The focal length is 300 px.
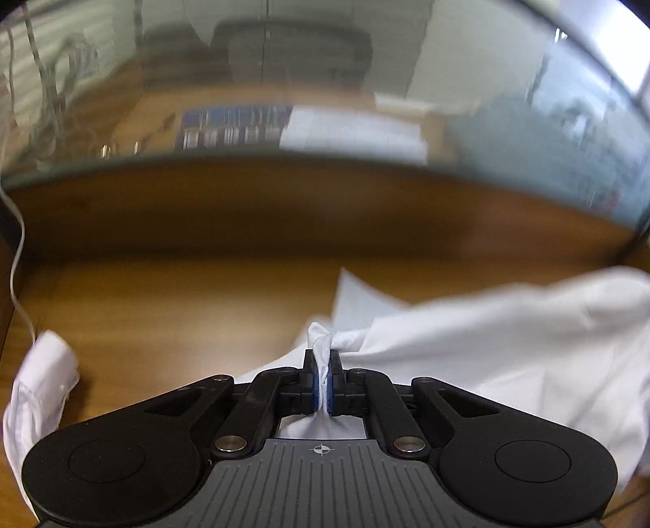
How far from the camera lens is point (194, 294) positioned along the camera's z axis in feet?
1.004

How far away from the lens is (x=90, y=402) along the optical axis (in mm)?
214

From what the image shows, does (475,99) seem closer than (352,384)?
No

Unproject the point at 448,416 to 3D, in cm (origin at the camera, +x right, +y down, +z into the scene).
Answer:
(2.9, 3.4, 6.4)

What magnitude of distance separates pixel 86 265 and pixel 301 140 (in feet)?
0.994

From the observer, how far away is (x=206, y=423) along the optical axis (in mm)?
64

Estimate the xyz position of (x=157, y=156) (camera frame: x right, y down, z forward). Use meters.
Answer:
(-0.160, -0.115, 0.239)

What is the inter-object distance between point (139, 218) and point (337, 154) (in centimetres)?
21.8

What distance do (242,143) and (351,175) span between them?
113mm

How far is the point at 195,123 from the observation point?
246 millimetres

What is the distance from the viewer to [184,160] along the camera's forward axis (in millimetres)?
248

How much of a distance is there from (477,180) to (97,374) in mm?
464

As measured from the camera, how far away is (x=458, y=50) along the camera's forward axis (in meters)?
0.209

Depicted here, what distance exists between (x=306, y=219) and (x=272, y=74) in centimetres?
16.0

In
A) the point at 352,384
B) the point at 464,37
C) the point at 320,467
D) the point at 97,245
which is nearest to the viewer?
the point at 320,467

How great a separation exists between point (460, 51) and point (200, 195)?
0.296 m

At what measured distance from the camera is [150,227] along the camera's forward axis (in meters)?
0.291

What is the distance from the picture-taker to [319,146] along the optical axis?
27.3cm

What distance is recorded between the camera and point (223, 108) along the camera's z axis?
24.7 centimetres

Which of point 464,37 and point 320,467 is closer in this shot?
point 320,467

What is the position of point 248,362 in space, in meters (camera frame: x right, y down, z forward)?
(-0.074, 0.080, 0.275)

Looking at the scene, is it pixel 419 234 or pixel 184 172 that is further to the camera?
pixel 419 234

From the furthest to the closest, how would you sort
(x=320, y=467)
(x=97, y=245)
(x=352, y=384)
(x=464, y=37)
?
(x=97, y=245) → (x=464, y=37) → (x=352, y=384) → (x=320, y=467)
